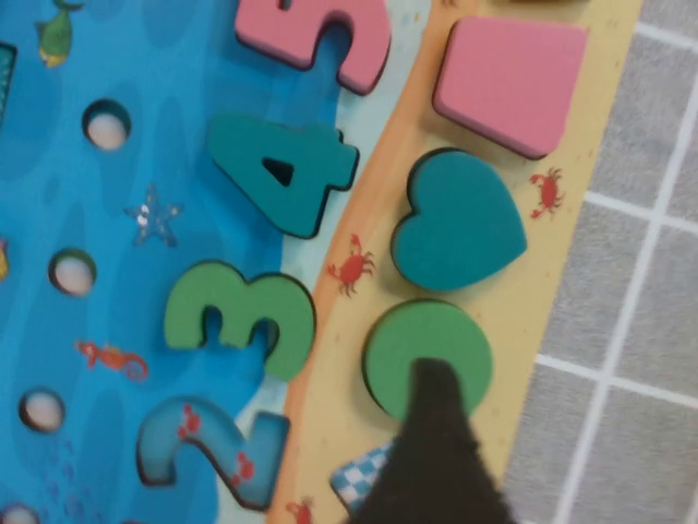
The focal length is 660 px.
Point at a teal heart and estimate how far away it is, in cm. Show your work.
Pixel: (464, 234)
Edge pixels: (419, 158), (477, 281)
Apparent size = sqrt((477 - 419)**2 + (281 - 158)**2) = 136 px
Real size ~ 3.5 cm
Depth = focal length * real size / apparent size = 660 * 3.5 / 136 = 17.0 cm
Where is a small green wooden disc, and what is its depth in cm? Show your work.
Pixel: (420, 328)
Edge pixels: (363, 362), (490, 352)
Apparent size = sqrt((490 - 363)**2 + (362 - 352)**2) = 127 px
Real size ~ 3.4 cm
Depth = focal length * real size / apparent size = 660 * 3.4 / 127 = 17.7 cm
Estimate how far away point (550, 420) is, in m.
0.197
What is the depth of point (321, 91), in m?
0.172
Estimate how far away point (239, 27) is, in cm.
16.3
